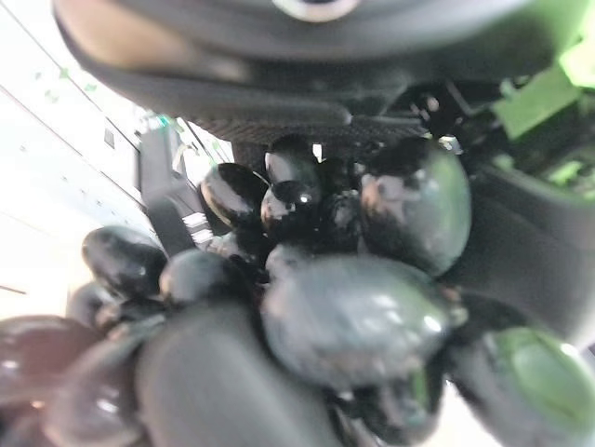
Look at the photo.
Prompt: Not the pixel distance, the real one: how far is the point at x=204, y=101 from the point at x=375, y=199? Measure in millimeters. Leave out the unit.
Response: 41

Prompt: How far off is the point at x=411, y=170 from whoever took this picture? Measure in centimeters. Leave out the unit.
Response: 5.9

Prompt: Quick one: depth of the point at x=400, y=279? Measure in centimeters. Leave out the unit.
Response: 5.6

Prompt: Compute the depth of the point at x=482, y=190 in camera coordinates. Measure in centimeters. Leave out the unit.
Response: 6.2

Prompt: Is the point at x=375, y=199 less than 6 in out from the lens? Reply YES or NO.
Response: YES

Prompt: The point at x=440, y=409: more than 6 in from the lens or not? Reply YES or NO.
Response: NO

